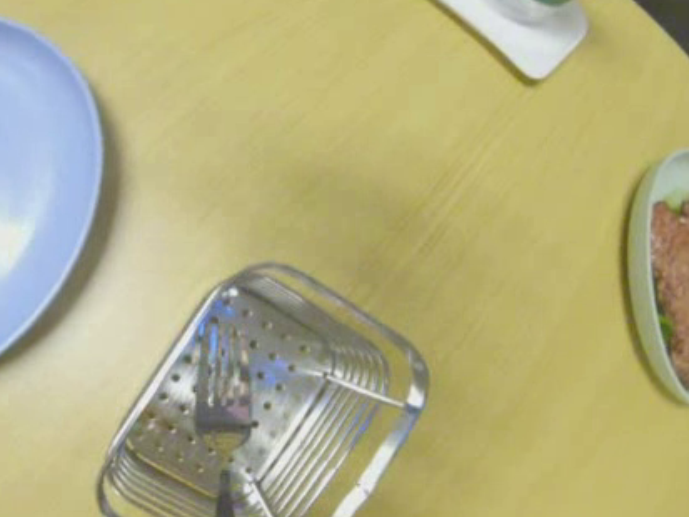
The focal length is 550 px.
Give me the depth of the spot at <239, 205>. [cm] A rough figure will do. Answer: about 27 centimetres
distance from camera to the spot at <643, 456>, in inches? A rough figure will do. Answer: about 12 inches
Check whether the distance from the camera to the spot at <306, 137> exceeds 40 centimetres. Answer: no
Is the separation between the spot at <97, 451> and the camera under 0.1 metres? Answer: no
